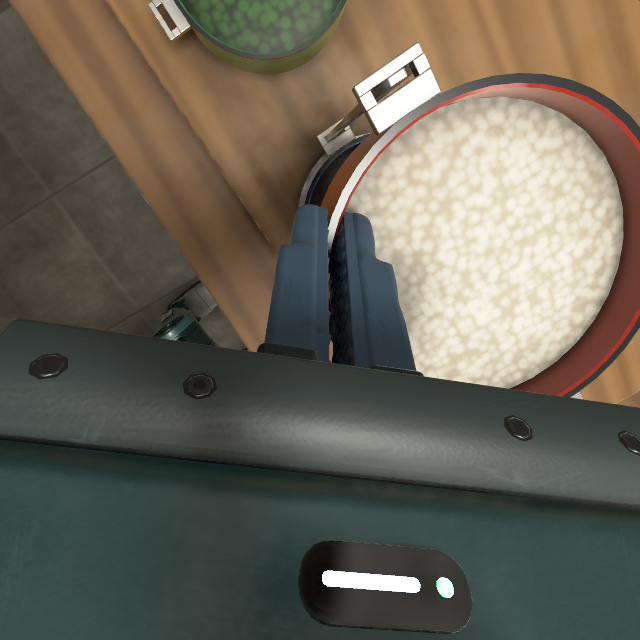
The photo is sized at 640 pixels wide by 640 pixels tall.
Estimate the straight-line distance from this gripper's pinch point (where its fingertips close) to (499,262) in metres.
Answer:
0.070

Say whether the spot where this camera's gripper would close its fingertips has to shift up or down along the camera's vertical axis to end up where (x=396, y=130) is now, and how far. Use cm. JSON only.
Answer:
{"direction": "up", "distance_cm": 2.8}

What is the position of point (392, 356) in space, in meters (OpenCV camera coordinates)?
(0.016, 0.008, 0.091)

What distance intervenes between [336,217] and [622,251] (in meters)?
0.121

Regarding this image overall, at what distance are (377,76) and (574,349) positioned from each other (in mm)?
138

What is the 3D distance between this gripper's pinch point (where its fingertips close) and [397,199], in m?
0.029

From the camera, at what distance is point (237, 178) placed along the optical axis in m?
0.353

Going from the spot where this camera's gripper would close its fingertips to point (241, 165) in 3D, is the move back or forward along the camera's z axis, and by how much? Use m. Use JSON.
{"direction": "forward", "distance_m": 0.200}

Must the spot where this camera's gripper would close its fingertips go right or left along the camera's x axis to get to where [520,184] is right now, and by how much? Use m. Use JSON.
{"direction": "right", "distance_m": 0.072}

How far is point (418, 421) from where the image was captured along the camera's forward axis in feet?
0.207

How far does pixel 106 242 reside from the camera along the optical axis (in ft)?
3.929

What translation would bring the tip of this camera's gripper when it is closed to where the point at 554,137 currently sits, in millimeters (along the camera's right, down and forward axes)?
(82, -35, 1)

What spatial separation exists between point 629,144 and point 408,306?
92 millimetres

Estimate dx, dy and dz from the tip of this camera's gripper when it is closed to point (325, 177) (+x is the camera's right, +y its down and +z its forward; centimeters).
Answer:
(0.1, -8.0, 17.1)

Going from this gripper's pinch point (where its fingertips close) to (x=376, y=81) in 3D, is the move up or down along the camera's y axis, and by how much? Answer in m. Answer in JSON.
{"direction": "up", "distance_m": 0.044}

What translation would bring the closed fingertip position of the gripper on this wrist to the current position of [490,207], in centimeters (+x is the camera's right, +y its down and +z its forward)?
(6.1, -1.1, 0.7)

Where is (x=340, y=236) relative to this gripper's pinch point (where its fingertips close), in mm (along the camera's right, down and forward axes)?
(3, 4, -14)

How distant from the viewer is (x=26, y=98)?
3.491 feet

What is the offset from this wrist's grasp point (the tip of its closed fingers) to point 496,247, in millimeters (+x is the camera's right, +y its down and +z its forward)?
(66, 3, 12)

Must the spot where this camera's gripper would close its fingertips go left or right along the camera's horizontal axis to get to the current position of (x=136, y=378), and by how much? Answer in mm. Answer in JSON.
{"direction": "left", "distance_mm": 30}
